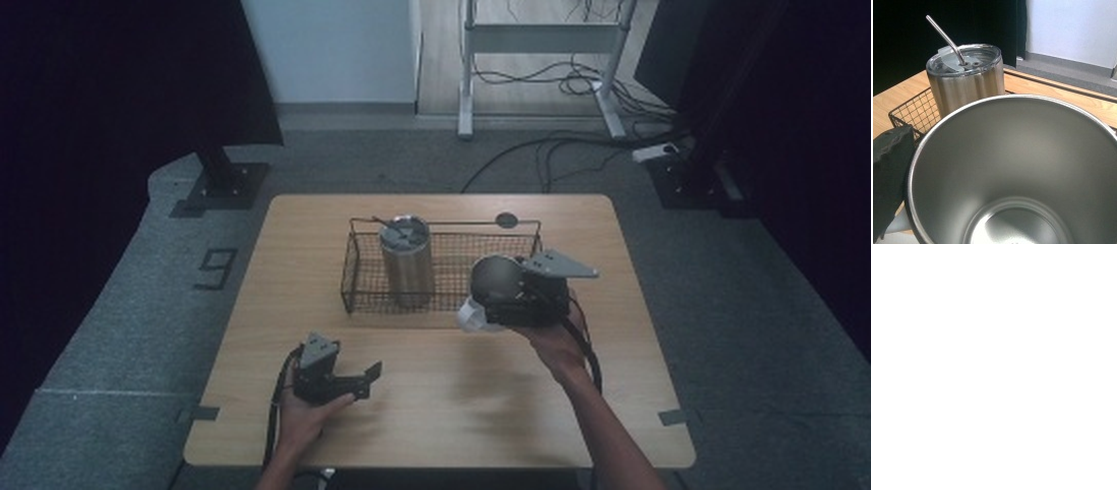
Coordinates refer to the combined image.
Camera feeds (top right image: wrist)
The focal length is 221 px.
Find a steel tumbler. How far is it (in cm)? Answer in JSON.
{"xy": [964, 76], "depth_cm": 22.2}
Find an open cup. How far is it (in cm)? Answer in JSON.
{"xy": [1023, 173], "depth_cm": 11.5}
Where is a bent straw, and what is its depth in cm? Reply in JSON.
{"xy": [944, 35], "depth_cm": 24.4}
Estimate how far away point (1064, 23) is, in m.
1.69
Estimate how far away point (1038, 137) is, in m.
0.11
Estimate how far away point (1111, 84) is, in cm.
161.0
